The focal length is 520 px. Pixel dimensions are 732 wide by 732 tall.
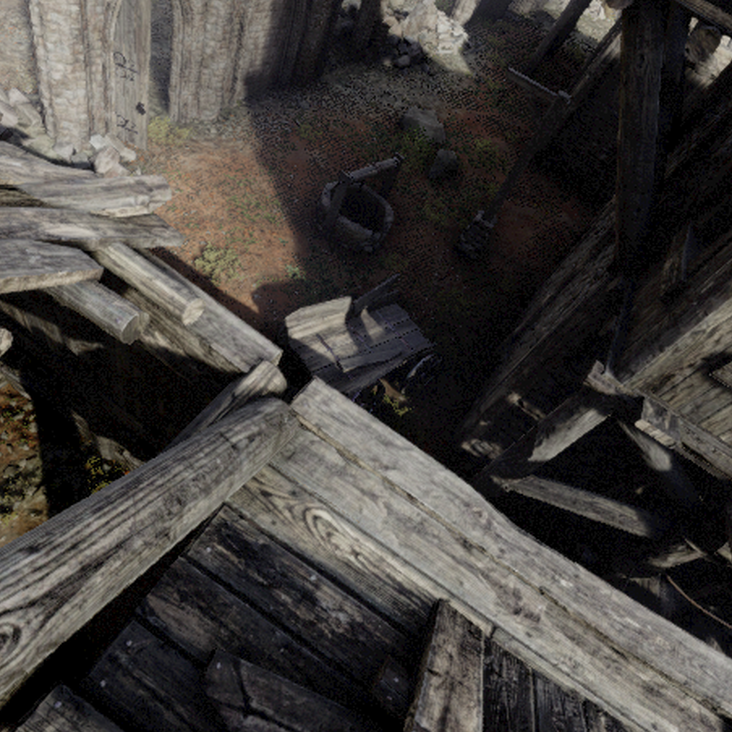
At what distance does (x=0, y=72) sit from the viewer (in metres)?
13.0

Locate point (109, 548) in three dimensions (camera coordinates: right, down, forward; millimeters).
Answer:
(-1059, 746, 2224)

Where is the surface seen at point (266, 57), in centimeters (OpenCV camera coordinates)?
(-295, -924, 1507)

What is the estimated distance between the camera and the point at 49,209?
12.2 ft

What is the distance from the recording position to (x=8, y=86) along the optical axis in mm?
12836

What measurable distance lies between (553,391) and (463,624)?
5.95 m

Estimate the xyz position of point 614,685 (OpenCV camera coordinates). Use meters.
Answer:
(1.79, 2.28, 3.80)

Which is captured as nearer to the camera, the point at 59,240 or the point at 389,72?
the point at 59,240

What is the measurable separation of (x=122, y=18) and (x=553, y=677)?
13474 mm

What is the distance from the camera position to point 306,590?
11.7 ft

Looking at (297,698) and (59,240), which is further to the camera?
(59,240)

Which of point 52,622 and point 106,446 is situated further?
point 106,446

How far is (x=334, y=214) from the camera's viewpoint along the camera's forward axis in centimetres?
1264

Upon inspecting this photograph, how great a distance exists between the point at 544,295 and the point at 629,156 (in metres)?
5.36

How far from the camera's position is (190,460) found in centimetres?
288

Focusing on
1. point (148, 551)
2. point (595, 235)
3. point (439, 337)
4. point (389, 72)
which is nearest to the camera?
point (148, 551)

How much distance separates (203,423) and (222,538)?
802mm

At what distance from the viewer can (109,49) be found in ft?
36.0

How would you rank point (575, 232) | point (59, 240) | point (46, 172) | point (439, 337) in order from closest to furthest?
point (59, 240) < point (46, 172) < point (439, 337) < point (575, 232)

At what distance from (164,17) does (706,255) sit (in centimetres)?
1876

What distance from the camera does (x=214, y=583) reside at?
11.2ft

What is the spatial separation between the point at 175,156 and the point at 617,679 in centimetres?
1394

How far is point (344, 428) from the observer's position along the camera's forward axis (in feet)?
13.7
